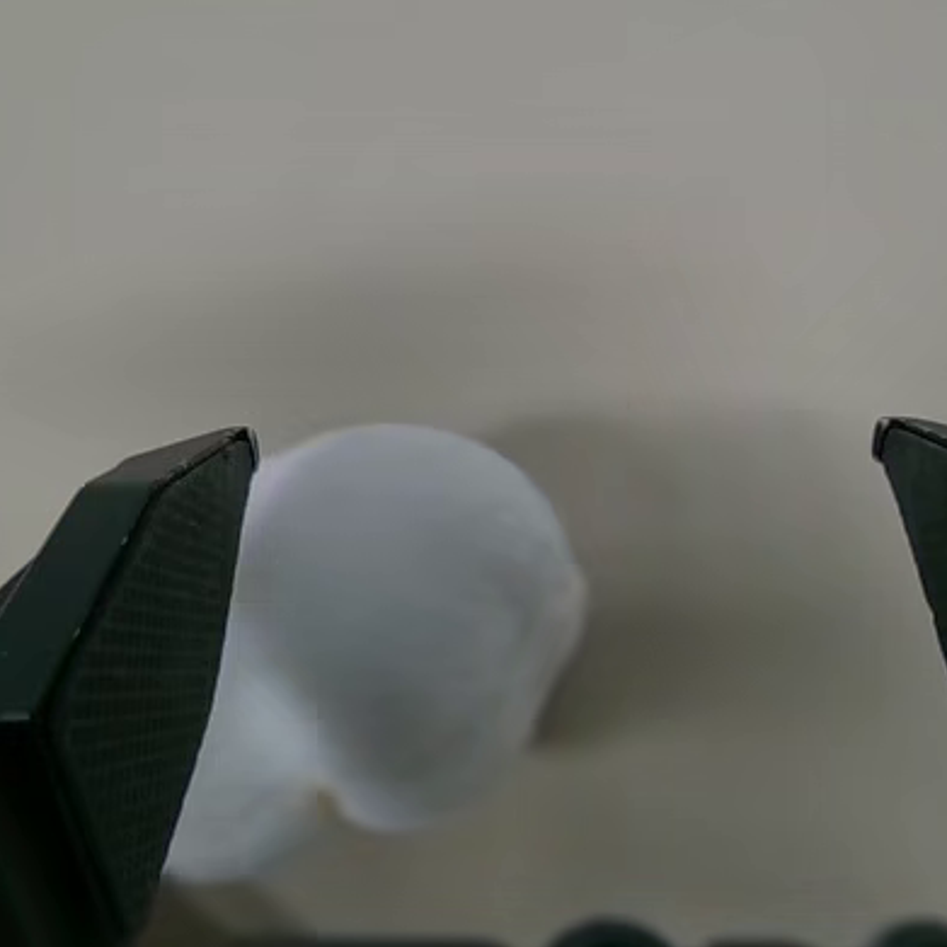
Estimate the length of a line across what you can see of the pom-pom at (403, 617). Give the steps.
True size ≈ 4.6 cm
Opposite edges: (356, 825), (445, 433)
Size in pixels = √((445 - 356)² + (825 - 433)²) = 402 px
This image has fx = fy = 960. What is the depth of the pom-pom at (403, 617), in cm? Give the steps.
Depth = focal length · true size / size in pixels = 960 · 4.6 / 402 = 11.0 cm
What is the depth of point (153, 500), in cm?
7.7
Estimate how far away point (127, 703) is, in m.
0.07
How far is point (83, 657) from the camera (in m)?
0.06
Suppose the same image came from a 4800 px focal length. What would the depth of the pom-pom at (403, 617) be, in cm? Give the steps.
Depth = focal length · true size / size in pixels = 4800 · 4.6 / 402 = 54.9 cm
